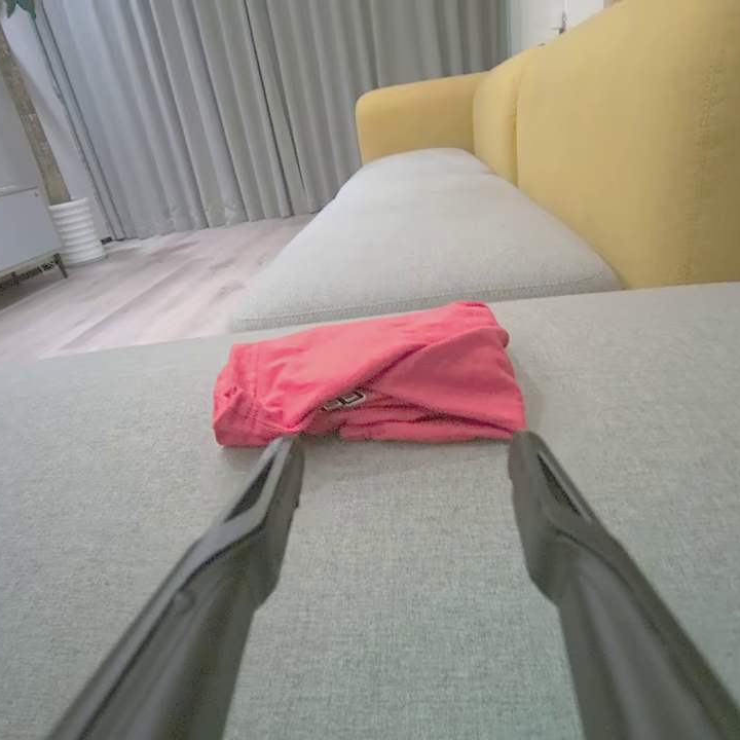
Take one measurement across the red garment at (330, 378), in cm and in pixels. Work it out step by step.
Actual span ≈ 17.0 cm
Endpoints: (216, 385), (512, 368)
Apparent span = √((512 − 216)² + (385 − 368)²) = 296 px
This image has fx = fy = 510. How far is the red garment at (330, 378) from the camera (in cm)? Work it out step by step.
Depth = focal length × actual span / apparent span = 510 × 17.0 / 296 = 29.3 cm
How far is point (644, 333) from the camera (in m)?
0.369
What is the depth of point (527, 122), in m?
1.309
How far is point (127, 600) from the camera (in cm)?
22.3
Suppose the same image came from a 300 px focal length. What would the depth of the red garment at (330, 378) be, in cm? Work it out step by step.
Depth = focal length × actual span / apparent span = 300 × 17.0 / 296 = 17.2 cm
